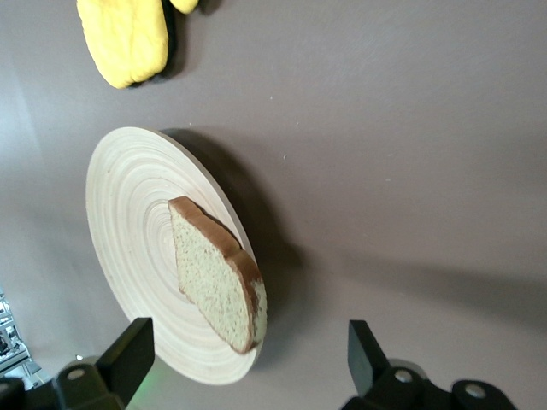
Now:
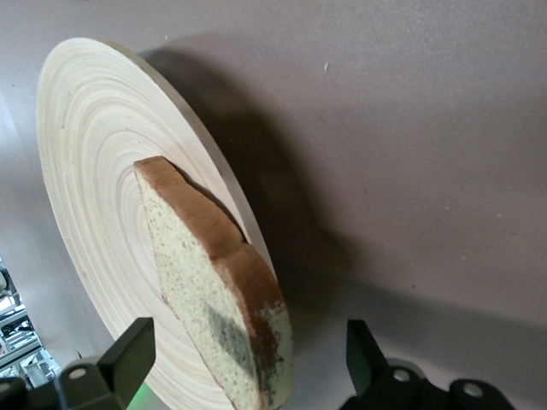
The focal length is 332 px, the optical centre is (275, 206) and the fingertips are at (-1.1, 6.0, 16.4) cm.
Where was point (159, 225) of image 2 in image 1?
[185, 240]
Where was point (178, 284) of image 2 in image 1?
[196, 276]
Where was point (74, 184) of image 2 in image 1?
[110, 210]
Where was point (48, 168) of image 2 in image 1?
[91, 198]
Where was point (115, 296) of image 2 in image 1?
[136, 293]
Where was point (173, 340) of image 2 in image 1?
[182, 323]
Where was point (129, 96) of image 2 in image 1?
[164, 159]
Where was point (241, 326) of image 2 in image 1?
[240, 291]
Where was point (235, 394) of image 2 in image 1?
[234, 338]
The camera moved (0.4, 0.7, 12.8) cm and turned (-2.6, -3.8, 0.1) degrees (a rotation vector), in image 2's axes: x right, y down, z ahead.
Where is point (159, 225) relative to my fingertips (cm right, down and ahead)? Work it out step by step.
Match in image 1: (185, 240)
Lens distortion: small
Without the rotation = (185, 240) rotated by (2.6, 3.8, -0.1) degrees = (209, 225)
Parallax in x = 209 - 159 = 50 px
Pixels from centre = 209 - 275 = -66 px
Depth = (focal length * move right - pixels from centre * move ahead) / parallax = (332 * 0.4 - (-66) * 12.8) / 50 = (132.8 - (-844.8)) / 50 = 977.6 / 50 = 19.6 cm
Right of the camera = (x - centre x) * depth / focal length = (159 - 275) * 19.6 / 332 = -6.8 cm
Down from the camera = (y - centre y) * depth / focal length = (225 - 206) * 19.6 / 332 = 1.1 cm
Offset = (right, down, depth) - fingertips = (-6.8, 1.1, 19.6) - (-1.1, 6.0, 16.4) = (-5.7, -4.9, 3.2) cm
Would the fingertips close on that exact spot? no
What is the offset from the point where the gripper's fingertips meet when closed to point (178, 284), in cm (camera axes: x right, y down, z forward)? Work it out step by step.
Match in image 1: (196, 276)
Lens distortion: small
Without the rotation = (196, 276) rotated by (2.6, 3.8, -0.1) degrees = (220, 260)
Parallax in x = 220 - 178 = 42 px
Pixels from centre = 220 - 275 = -55 px
Depth = (focal length * move right - pixels from centre * move ahead) / parallax = (332 * 0.4 - (-55) * 12.8) / 42 = (132.8 - (-704)) / 42 = 836.8 / 42 = 19.9 cm
Right of the camera = (x - centre x) * depth / focal length = (178 - 275) * 19.9 / 332 = -5.8 cm
Down from the camera = (y - centre y) * depth / focal length = (284 - 206) * 19.9 / 332 = 4.7 cm
Offset = (right, down, depth) - fingertips = (-5.8, 4.7, 19.9) - (-1.1, 6.0, 16.4) = (-4.7, -1.3, 3.5) cm
Would the fingertips close on that exact spot? no
